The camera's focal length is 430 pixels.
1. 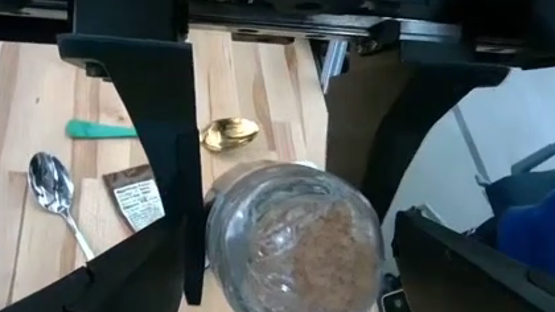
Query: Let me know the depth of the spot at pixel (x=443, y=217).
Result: 194.5 centimetres
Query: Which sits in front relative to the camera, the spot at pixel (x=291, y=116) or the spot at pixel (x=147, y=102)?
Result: the spot at pixel (x=147, y=102)
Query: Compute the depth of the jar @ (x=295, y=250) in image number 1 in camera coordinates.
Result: 8.9 centimetres
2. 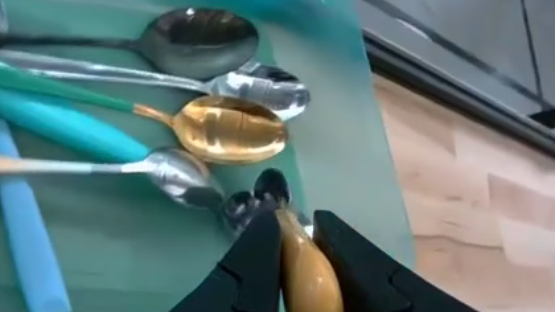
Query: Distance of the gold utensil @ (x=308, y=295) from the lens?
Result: 7.1 centimetres
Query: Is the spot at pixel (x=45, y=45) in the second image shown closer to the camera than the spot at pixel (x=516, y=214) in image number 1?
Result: yes
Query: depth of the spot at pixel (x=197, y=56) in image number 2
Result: 23.9 centimetres
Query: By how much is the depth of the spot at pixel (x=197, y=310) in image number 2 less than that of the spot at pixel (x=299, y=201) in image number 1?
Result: 3.3 centimetres
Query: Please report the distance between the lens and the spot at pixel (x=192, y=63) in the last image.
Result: 23.8 centimetres
